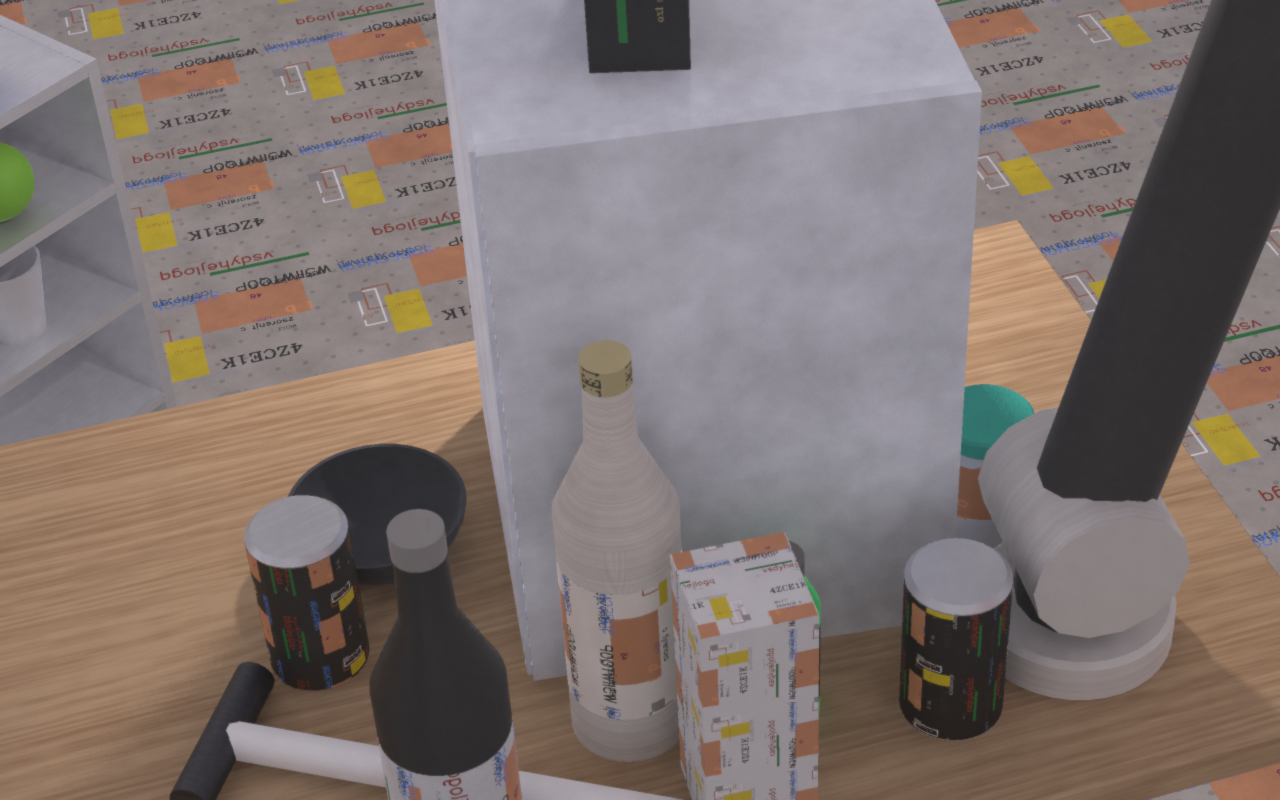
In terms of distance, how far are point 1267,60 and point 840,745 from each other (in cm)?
51.0

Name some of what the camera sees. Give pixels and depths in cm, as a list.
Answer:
- can (307, 592): 146.5 cm

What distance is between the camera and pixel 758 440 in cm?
142.3

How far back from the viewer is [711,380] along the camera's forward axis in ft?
4.55

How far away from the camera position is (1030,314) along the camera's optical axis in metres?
1.79

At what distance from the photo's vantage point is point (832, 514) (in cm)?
147.4

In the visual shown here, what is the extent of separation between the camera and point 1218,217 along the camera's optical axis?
129.1cm

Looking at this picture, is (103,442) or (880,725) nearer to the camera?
(880,725)

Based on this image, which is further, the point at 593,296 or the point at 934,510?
the point at 934,510

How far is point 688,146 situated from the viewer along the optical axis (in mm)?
1275

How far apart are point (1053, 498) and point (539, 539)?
0.32 m

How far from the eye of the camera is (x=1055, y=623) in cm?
145.0

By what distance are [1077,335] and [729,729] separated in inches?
22.19

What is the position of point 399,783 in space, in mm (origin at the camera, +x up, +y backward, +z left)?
(-213, -1292, 134)

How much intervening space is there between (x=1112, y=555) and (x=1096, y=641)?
3.39 inches

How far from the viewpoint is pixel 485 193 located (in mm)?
1274

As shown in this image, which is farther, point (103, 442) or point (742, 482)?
point (103, 442)

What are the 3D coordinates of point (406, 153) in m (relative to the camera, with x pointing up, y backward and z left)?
(0.361, -3.405, 0.342)
